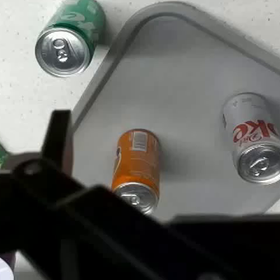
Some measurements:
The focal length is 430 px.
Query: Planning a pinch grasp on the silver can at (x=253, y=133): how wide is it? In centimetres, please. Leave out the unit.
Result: 5.0
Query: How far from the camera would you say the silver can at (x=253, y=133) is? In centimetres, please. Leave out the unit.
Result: 46.3
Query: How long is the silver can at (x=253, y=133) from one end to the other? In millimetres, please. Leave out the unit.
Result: 113
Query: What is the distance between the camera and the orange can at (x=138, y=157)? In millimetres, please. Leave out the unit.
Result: 527
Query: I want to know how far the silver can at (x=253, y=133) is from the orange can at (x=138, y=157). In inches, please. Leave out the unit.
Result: 5.5
